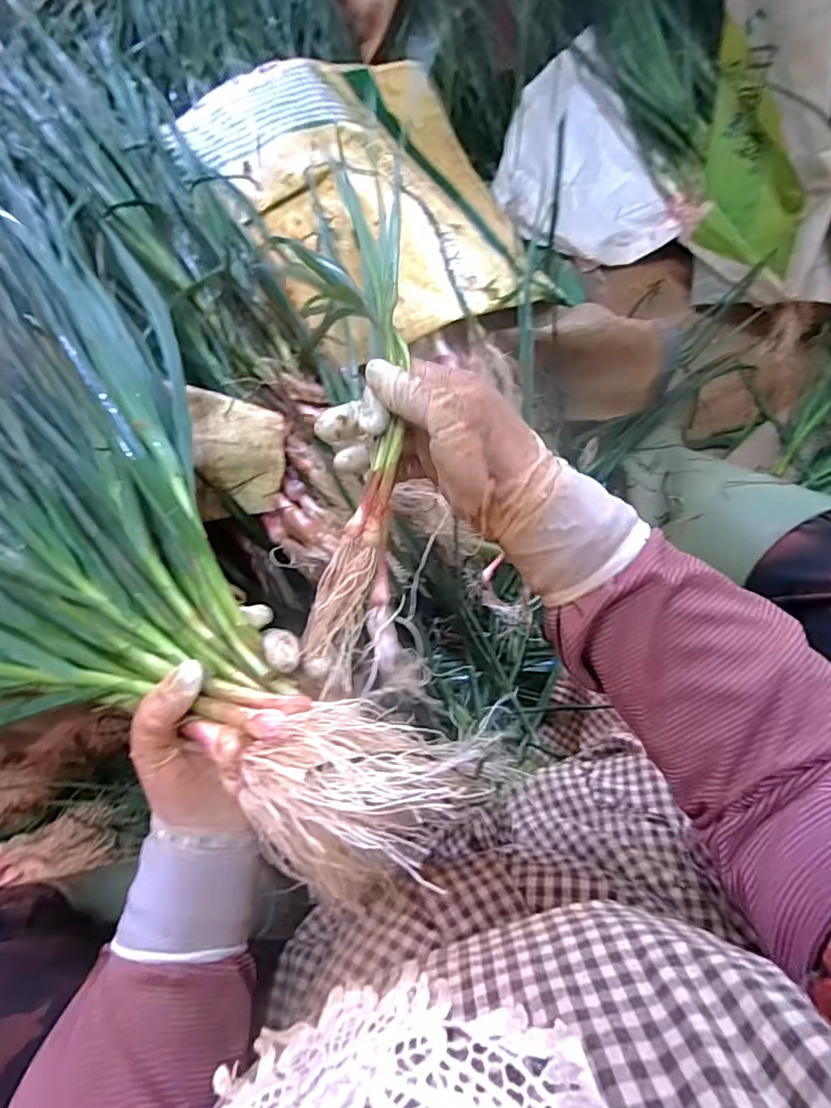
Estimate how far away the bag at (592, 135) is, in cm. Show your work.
Endpoints: (550, 60), (640, 260)
Actual span ≈ 30.5 cm
Span in pixels = √((640 - 550)² + (260 - 60)²) = 219 px
Focal length ≈ 550 px
Distance from the camera = focal length · actual span / span in pixels = 550 · 30.5 / 219 = 76.6 cm
